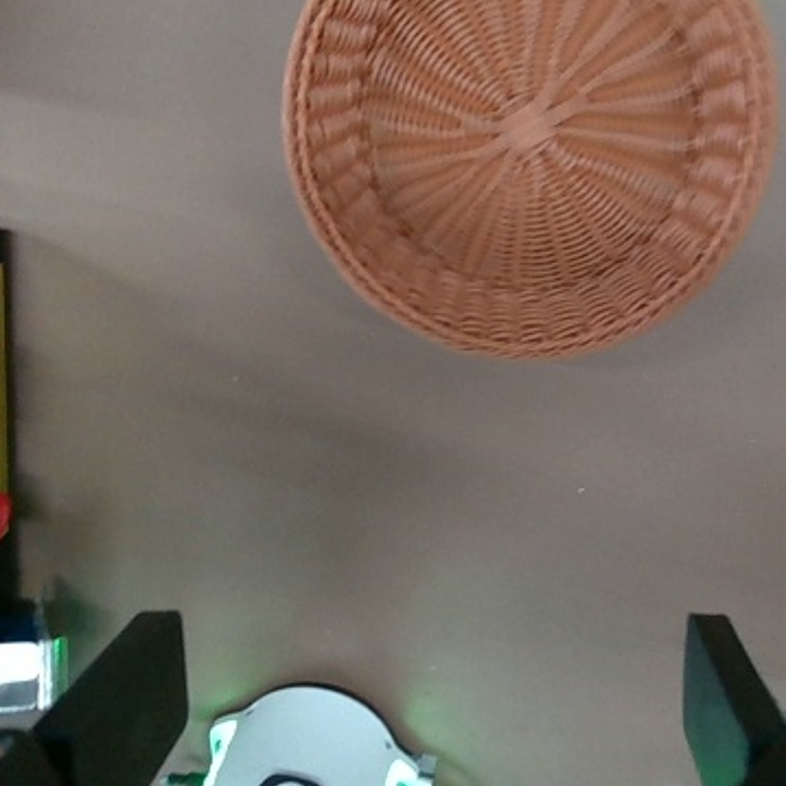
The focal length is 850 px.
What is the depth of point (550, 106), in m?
0.55
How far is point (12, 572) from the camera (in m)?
0.71
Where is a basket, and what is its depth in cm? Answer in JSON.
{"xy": [530, 88], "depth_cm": 54.2}
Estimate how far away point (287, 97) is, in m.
0.51
